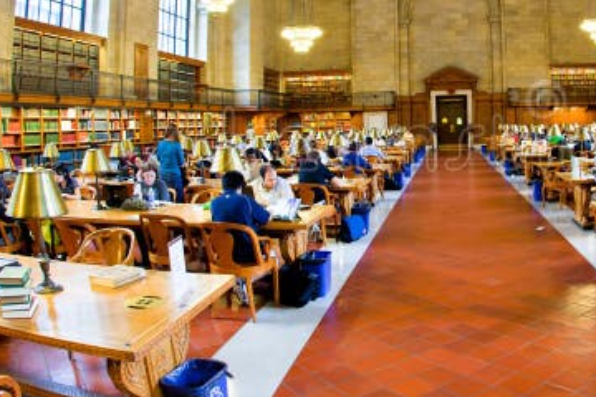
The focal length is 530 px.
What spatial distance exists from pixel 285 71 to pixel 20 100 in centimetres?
1428

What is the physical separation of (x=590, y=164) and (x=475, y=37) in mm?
16957

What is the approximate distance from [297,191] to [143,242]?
71.6 inches

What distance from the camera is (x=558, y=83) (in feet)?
71.4

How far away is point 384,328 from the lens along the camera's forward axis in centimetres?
417

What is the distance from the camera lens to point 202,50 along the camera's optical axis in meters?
21.4

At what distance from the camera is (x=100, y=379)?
397cm

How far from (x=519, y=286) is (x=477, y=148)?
61.7 ft

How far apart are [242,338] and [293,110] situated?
20526 mm

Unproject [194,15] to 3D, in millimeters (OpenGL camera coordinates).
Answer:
(-3697, 7029, -20967)

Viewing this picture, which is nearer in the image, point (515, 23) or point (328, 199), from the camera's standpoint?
point (328, 199)

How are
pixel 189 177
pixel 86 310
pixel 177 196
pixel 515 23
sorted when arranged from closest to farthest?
1. pixel 86 310
2. pixel 177 196
3. pixel 189 177
4. pixel 515 23

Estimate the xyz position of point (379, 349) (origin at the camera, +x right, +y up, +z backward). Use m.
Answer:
(0.60, -1.03, -3.80)

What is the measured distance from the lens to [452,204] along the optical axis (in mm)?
9411

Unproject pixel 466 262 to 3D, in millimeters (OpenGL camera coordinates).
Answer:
(1866, -706, -5708)

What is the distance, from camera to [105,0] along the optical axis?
1588 cm

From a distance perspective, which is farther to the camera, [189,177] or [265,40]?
[265,40]

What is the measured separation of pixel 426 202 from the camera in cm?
982

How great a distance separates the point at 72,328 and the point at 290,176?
588 cm

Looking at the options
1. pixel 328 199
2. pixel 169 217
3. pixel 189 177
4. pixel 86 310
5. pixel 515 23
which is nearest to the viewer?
pixel 86 310

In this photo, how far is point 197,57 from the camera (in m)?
21.2

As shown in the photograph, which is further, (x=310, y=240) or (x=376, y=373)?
(x=310, y=240)

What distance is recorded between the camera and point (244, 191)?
5.03 m
